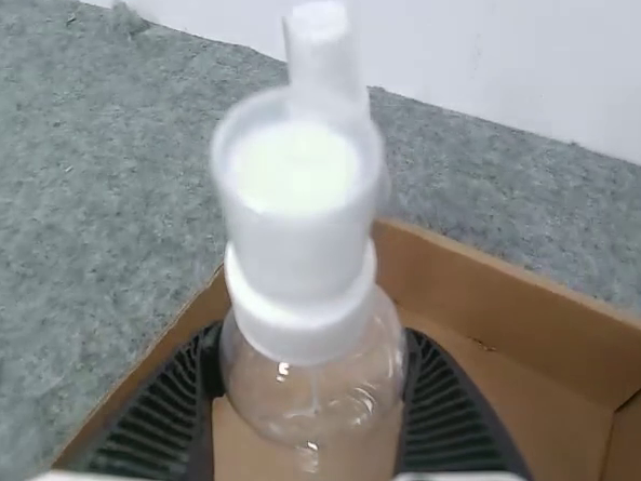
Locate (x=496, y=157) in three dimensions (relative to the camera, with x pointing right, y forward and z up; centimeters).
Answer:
(10.9, 30.2, 5.1)

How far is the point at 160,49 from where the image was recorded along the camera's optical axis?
1.247 feet

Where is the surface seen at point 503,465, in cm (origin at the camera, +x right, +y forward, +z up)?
(3.0, 7.9, -3.7)

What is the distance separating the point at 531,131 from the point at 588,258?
0.10 meters

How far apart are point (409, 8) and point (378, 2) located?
0.02 m

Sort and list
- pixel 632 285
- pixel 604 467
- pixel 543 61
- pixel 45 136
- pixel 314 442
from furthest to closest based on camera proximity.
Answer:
1. pixel 45 136
2. pixel 543 61
3. pixel 632 285
4. pixel 604 467
5. pixel 314 442

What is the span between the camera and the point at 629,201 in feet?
0.92

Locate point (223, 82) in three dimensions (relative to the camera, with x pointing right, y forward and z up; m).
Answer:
(-0.070, 0.352, 0.114)

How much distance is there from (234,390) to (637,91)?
0.28 metres

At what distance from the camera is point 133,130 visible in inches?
12.57

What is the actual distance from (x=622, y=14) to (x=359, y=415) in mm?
249

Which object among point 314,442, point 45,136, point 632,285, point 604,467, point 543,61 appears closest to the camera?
point 314,442

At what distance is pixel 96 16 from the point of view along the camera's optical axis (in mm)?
410

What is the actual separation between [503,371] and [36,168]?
0.28 m

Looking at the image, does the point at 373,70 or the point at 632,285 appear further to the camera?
the point at 373,70

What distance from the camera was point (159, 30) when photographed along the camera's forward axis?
1.296ft

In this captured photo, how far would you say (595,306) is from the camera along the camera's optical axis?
6.82 inches

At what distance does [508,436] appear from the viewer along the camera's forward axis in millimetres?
87

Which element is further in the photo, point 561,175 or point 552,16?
point 561,175

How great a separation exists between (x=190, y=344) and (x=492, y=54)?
0.26 m

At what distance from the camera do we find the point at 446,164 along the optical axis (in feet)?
0.98

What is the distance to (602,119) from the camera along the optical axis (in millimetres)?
288

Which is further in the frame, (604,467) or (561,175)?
(561,175)
